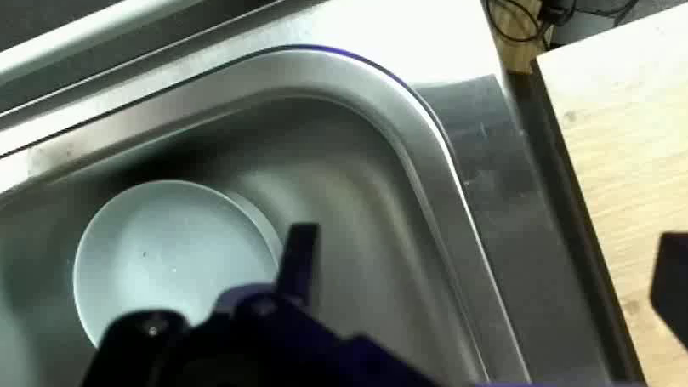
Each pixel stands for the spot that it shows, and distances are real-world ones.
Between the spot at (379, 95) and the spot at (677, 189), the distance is 183 mm.
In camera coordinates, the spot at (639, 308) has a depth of 363 mm.
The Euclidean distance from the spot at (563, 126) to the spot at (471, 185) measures 64 mm.
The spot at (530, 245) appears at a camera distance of 380 mm.
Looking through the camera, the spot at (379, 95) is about 390 mm away.
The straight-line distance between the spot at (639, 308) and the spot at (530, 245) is 71 mm.
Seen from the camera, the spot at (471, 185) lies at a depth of 383 mm.
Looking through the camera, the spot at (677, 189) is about 355 mm away.
